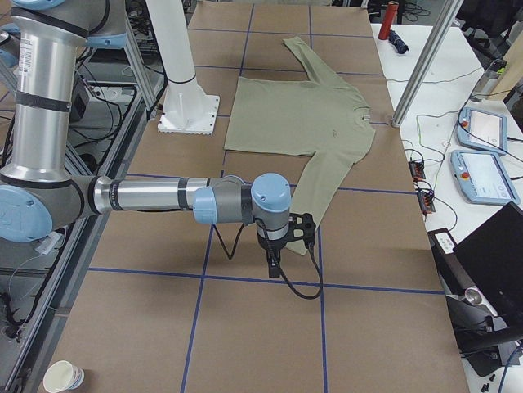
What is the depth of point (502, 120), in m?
1.596
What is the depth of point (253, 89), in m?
1.602
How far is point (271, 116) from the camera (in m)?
1.483
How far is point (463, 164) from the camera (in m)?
1.405
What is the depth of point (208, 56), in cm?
177.9
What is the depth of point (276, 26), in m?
1.990
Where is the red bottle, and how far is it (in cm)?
(391, 13), 194.3 cm
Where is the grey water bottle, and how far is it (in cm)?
(494, 73), 156.9 cm
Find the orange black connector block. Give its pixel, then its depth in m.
(417, 171), 1.376 m
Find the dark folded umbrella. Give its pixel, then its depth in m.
(400, 47), 1.970 m
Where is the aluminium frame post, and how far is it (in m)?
(447, 15), 1.016 m
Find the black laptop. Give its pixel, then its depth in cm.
(492, 256), 86.6 cm
